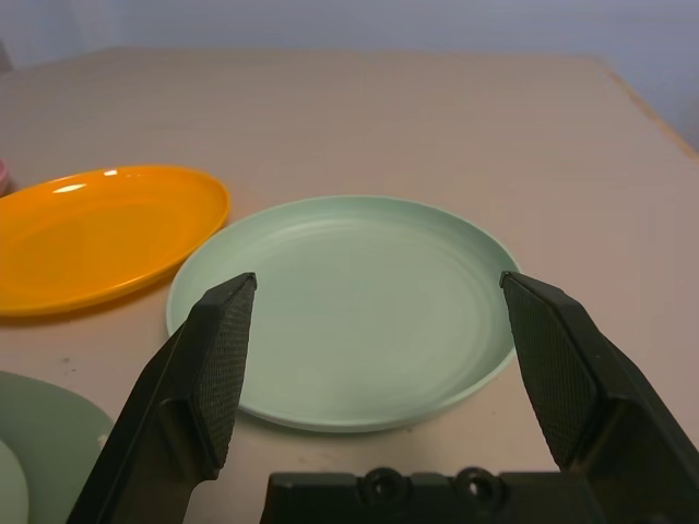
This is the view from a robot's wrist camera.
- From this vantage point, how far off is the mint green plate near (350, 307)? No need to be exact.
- Approx. 24 centimeters.
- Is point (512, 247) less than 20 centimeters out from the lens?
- No.
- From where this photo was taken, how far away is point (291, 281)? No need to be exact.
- Approx. 26 centimeters.
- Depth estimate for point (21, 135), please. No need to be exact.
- Approx. 48 centimeters.
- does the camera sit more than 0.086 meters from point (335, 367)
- Yes.
